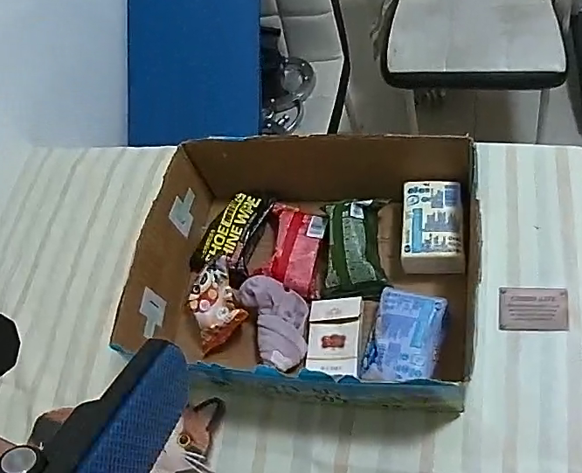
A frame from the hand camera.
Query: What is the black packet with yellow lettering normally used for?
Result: wiping shoes clean
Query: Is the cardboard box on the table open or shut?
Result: The cardboard box is open at the top.
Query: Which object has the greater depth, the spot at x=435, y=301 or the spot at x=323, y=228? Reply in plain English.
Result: I'd go with the spot at x=323, y=228.
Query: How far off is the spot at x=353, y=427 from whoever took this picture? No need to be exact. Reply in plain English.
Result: 502 millimetres, roughly.
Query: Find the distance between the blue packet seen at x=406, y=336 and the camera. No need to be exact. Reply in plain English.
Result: The blue packet seen at x=406, y=336 sits about 479 millimetres away.
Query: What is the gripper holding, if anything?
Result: The gripper does not appear to be holding anything.
